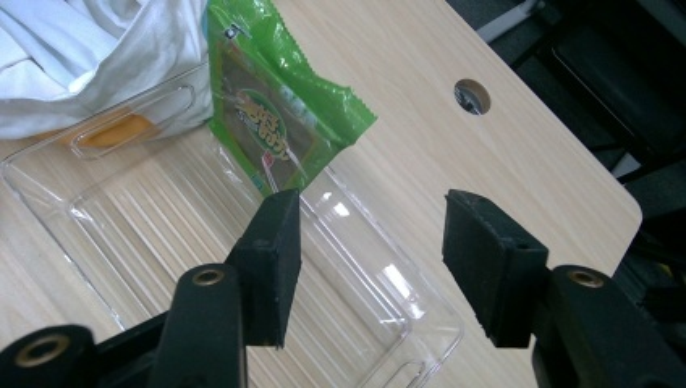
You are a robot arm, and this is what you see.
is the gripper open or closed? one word Open
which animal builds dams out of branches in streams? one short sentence Beavers build dams out of branches.
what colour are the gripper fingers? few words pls Black
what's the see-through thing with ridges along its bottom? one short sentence It's a clear plastic tray.
Check whether the distance from the camera to the packet seen at (275, 122) is below 16 cm. no
